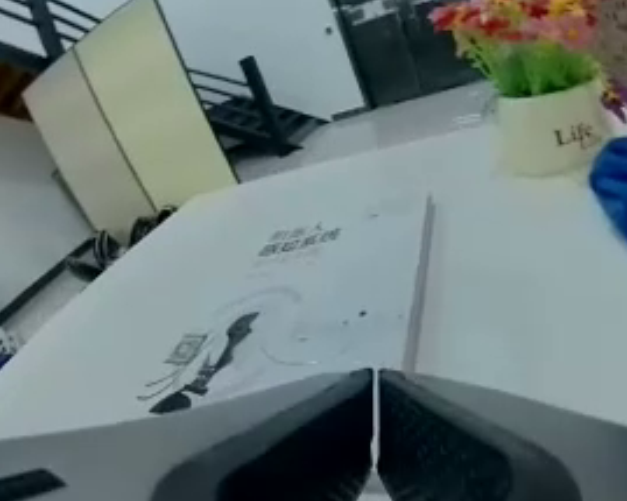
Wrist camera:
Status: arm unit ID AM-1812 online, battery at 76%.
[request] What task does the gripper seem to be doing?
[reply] Possibly approaching an item on the table
[request] Which is closer: the point at [136, 129], the point at [217, 57]?
[reply] I'd say the point at [136, 129].
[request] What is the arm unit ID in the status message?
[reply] AM-1812
[request] checking depth order, the book at [294, 278] or the point at [59, 126] nearer the camera?
[reply] The book at [294, 278], by the look of it.
[request] In terms of distance from the camera, does the point at [383, 243] exceed the point at [236, 110]?
[reply] No.
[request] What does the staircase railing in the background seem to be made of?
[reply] It looks like dark painted metal.
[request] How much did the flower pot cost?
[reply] I can't tell the pot's price from the photo.
